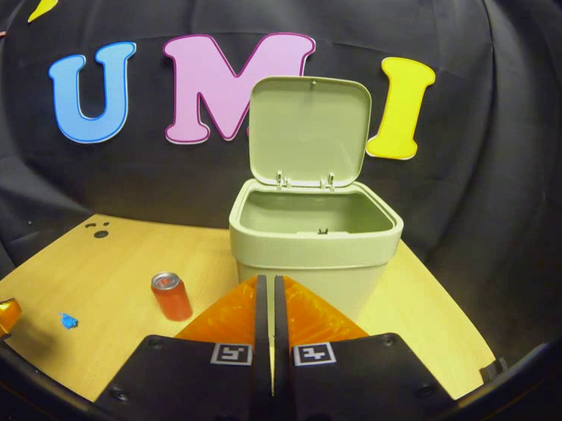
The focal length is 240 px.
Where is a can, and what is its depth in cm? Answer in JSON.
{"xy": [169, 291], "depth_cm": 33.3}
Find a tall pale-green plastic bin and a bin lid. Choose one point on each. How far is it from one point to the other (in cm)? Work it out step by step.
Tall pale-green plastic bin: pixel (313, 226), depth ≈ 43.8 cm
Bin lid: pixel (309, 113), depth ≈ 36.1 cm
Offset across the image ≈ 21.7 cm
Depth offset = 43.8 - 36.1 = 7.7 cm
Distance = sqrt(offset across the image^2 + depth offset^2) = sqrt(21.7^2 + 7.7^2) = 23.0 cm
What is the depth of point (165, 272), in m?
0.38
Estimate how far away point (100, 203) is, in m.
0.70
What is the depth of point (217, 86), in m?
0.51
